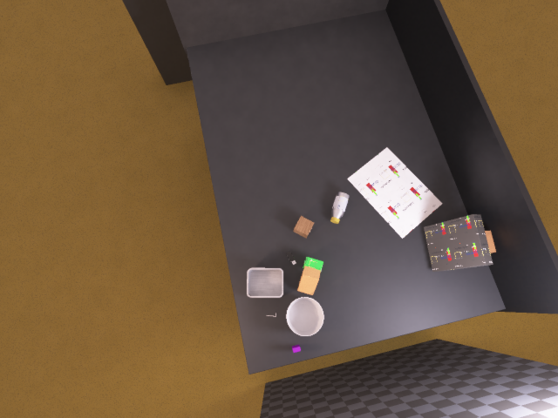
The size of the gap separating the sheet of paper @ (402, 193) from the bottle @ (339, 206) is 5.5 centimeters.
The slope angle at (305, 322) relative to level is 0°.
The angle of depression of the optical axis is 74°.
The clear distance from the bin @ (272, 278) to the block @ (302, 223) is 14.6 centimeters.
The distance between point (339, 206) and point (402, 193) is 26.0 centimeters.
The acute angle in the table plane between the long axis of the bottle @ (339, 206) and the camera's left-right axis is 70°.
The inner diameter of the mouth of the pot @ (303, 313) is 11.6 centimeters.
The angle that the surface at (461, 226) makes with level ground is 60°.
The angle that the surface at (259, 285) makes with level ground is 0°.
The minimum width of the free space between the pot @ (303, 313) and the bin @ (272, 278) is 3.7 centimeters.
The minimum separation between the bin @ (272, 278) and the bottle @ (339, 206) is 25.2 centimeters.
